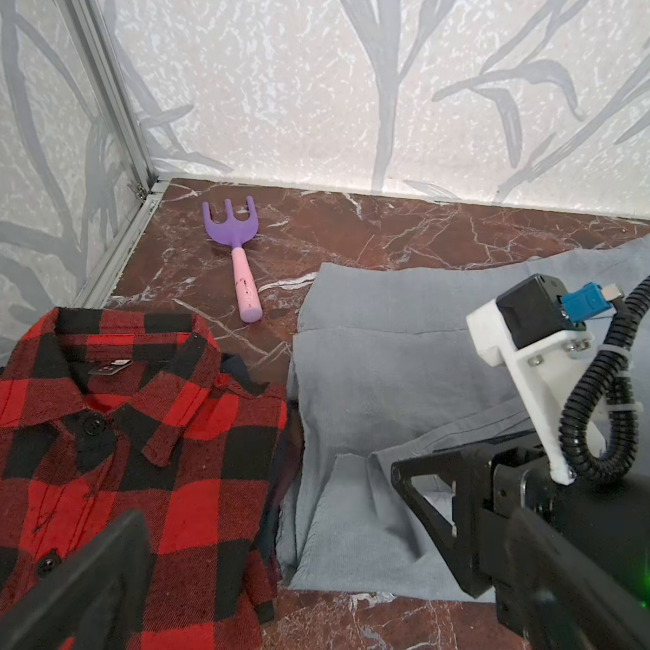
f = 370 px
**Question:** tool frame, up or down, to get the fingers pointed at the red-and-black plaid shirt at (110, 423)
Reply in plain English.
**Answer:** Go down.

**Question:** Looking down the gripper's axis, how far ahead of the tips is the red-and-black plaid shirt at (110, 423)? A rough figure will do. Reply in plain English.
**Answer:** 154 mm more.

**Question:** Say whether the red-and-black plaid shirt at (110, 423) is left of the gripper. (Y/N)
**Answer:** Y

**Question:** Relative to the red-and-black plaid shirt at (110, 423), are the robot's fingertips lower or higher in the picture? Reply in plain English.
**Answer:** The robot's fingertips are lower in the picture.

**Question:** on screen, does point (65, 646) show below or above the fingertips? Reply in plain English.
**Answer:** Point (65, 646) appears below the fingertips in the image.

